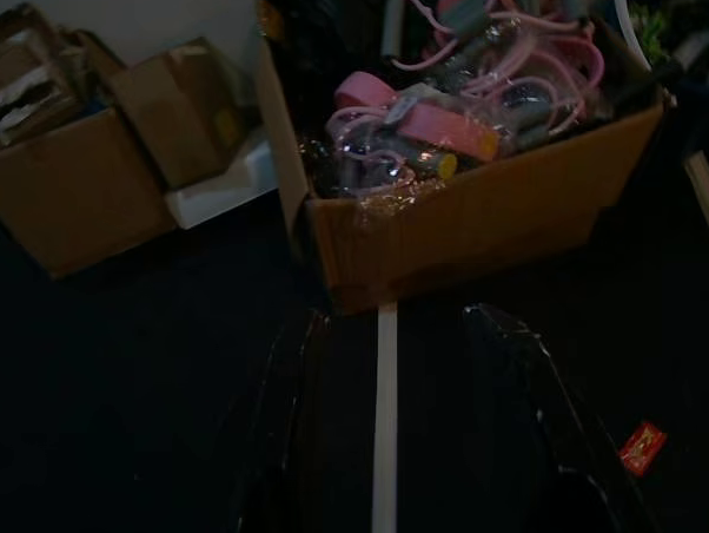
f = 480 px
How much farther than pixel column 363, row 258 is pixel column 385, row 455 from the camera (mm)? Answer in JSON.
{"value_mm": 109}
